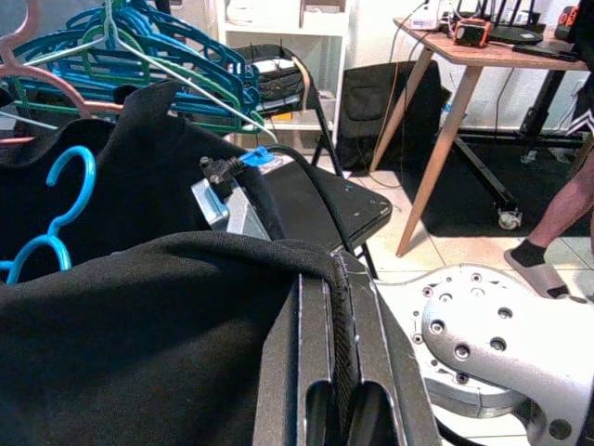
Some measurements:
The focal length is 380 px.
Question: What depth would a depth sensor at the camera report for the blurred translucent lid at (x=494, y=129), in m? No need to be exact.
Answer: not visible

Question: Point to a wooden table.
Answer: (x=466, y=94)

